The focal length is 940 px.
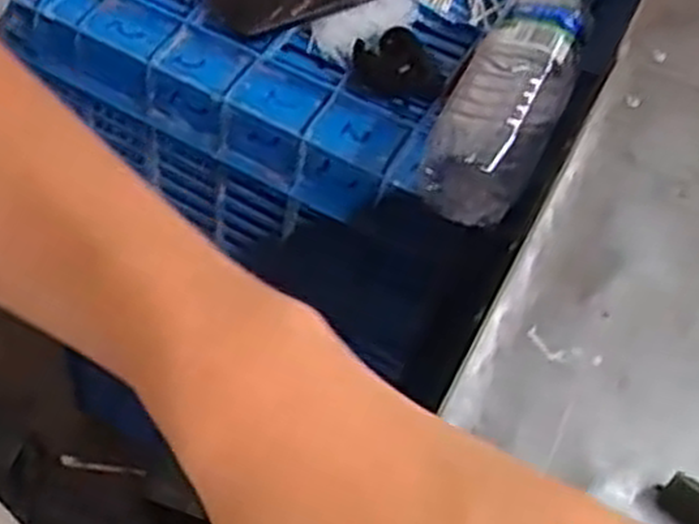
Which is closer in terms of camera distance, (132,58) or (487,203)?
(487,203)

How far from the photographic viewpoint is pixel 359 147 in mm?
607

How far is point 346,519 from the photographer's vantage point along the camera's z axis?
0.215 m

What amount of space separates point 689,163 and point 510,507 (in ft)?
1.006

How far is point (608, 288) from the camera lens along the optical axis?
0.427 meters

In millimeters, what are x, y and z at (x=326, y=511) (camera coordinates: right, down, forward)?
(-5, 57, 217)

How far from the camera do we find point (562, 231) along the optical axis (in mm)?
444

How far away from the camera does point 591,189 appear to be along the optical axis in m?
0.462

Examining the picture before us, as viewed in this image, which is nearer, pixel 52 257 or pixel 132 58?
pixel 52 257

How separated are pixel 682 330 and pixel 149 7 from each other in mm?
432

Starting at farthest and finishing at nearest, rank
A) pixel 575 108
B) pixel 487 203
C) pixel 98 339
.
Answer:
pixel 575 108, pixel 487 203, pixel 98 339

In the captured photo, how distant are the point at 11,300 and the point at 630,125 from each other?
0.326m

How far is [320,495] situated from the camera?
219 millimetres

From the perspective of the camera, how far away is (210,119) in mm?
636

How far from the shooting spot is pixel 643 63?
1.729 feet

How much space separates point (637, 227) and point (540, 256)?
2.13 inches

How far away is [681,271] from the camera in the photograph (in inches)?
17.08

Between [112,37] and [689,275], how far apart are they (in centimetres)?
41.2

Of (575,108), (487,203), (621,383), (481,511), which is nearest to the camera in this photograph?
(481,511)

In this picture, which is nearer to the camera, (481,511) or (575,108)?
(481,511)

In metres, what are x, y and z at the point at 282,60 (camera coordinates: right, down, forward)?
(-0.047, -0.140, 0.653)

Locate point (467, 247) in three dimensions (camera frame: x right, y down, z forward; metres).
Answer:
(0.075, -0.010, 0.606)

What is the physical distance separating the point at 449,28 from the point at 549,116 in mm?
119
